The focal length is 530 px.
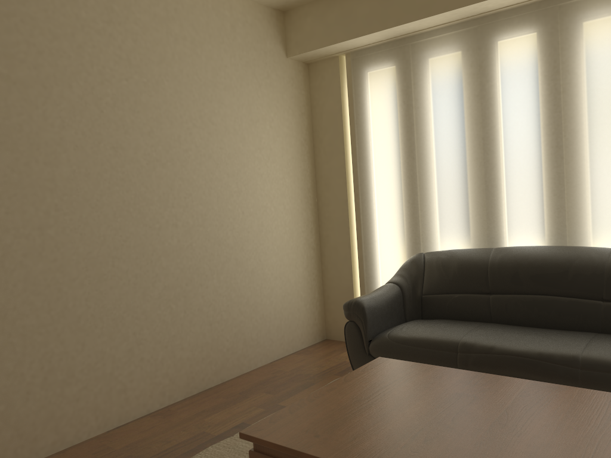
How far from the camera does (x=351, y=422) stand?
6.67ft

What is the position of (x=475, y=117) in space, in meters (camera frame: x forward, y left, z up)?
(3.97, -1.28, 0.83)

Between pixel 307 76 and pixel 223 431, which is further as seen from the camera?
pixel 307 76

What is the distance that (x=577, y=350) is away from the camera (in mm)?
2779

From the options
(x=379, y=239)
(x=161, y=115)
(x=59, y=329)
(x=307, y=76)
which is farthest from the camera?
(x=307, y=76)

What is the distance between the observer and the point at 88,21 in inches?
127

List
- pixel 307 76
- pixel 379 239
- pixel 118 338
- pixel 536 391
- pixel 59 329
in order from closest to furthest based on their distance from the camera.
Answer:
1. pixel 536 391
2. pixel 59 329
3. pixel 118 338
4. pixel 379 239
5. pixel 307 76

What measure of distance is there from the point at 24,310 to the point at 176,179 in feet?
4.30

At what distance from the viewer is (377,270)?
4.62 meters

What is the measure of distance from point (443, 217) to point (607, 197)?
1.16 meters

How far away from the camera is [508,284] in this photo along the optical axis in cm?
350

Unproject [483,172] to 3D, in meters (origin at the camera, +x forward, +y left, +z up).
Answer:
(3.97, -1.33, 0.43)

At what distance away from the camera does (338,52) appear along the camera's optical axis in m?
4.60

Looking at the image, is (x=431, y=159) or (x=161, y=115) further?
(x=431, y=159)

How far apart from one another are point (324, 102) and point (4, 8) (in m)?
2.67

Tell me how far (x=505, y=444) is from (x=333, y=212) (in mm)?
3249

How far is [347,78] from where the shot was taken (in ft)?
15.3

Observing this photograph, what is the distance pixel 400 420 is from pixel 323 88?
3455 millimetres

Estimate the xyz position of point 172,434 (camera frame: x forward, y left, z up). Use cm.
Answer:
(316, 80, -123)

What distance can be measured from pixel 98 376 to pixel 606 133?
357 cm

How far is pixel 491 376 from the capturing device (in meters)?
2.42

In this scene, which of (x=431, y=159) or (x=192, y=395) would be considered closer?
(x=192, y=395)

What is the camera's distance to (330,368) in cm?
417
